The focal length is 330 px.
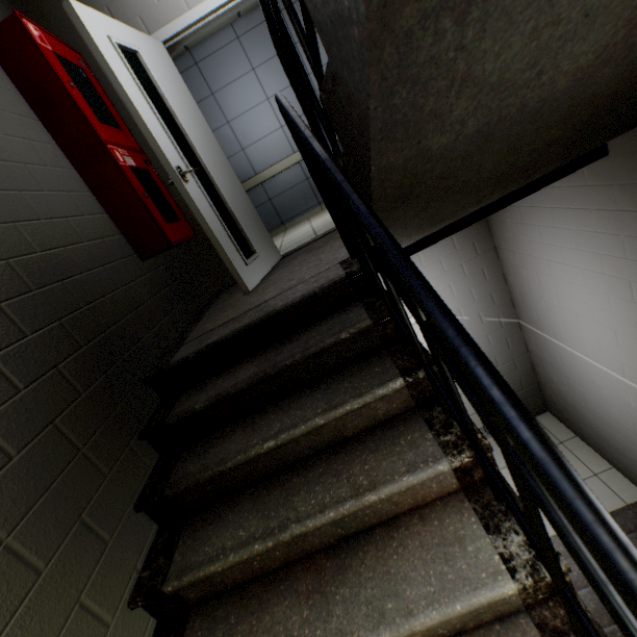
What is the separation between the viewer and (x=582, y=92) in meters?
1.00

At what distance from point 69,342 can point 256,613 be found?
142 centimetres

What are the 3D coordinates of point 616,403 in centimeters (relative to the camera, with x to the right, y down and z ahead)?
(268, 76, 298)

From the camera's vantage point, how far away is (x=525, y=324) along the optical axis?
391cm

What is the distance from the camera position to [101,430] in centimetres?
156

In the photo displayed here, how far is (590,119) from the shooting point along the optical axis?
4.04 ft

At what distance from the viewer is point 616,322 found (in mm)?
2494

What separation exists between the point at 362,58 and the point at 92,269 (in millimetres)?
2058

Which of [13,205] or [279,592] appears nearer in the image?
[279,592]

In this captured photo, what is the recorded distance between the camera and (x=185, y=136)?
8.73ft

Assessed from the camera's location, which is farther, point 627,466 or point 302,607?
point 627,466

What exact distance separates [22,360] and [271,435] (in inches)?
41.9

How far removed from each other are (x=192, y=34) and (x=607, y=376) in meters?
4.74

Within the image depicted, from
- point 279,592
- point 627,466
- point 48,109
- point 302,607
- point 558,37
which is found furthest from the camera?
point 627,466

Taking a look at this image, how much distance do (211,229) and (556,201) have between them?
8.49 feet

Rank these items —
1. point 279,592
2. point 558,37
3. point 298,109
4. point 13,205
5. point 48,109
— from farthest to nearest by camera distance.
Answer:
point 298,109, point 48,109, point 13,205, point 279,592, point 558,37

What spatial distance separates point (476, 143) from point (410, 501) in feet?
4.07

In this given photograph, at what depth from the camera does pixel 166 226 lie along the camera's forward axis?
260 cm

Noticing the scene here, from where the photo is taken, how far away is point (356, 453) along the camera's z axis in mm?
1394

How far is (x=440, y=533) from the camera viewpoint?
114 centimetres

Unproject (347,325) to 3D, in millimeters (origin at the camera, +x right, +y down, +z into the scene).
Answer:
(143, 33, 1669)

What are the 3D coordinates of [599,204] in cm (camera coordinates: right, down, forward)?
(181, -74, 214)

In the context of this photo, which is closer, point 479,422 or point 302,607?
point 302,607
